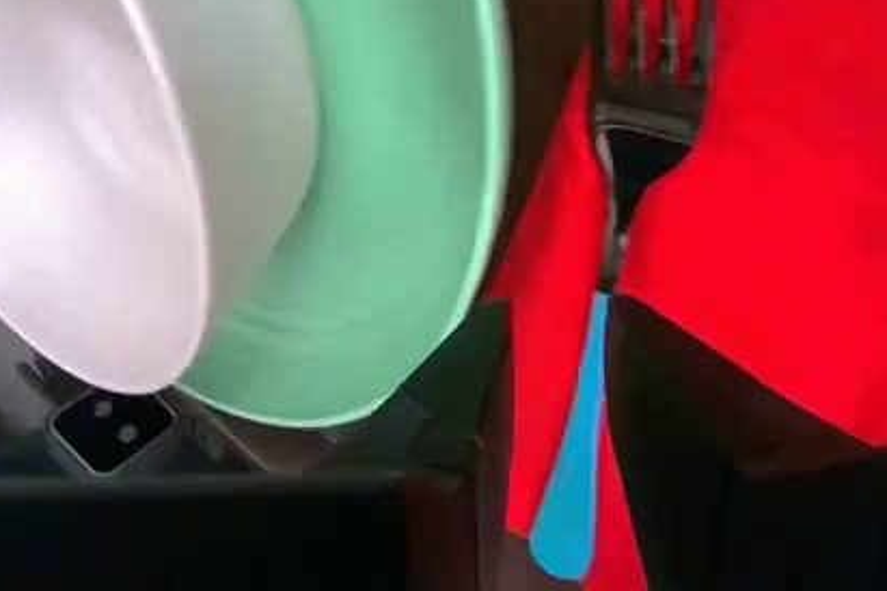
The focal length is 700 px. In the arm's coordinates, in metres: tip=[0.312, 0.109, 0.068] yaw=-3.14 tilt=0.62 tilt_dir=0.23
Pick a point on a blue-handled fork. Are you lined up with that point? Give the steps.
Blue-handled fork: pixel (644, 139)
Where the gripper would land if lowered vertically: (705, 174)
Offset right in the picture ≈ -0.015 m
Offset up in the picture ≈ 0.005 m
Picture right, in the arm's axes = (cos(yaw), sin(yaw)) = (cos(-3.14), sin(-3.14)) = (-1.000, -0.002)
Picture up, in the arm's axes = (-sin(yaw), cos(yaw)) = (0.002, -1.000)
Move = offset right × picture right + offset up × picture up = -0.015 × (-1.000, -0.002) + 0.005 × (0.002, -1.000) = (0.015, -0.005) m
Target = tip + move = (0.312, 0.109) + (0.015, -0.005) = (0.327, 0.104) m
Distance to move = √(0.015² + (-0.005)²) = 0.016 m
Lined up (within 0.02 m)? 0.016 < 0.02, so yes
